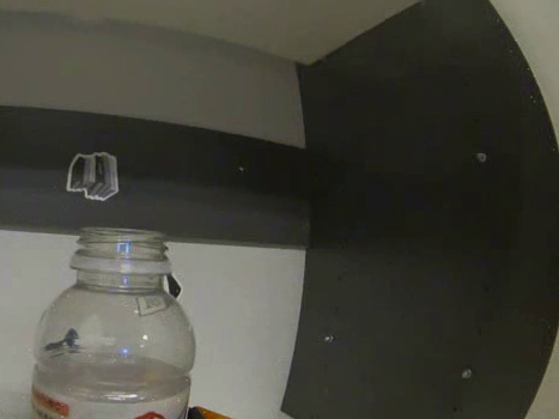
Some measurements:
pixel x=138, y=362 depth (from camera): 11 centimetres
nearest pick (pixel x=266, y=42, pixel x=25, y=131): Pixel x=25, y=131
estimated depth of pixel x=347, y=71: 36 centimetres
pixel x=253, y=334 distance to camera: 35 centimetres
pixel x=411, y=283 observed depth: 28 centimetres
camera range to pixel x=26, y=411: 22 centimetres
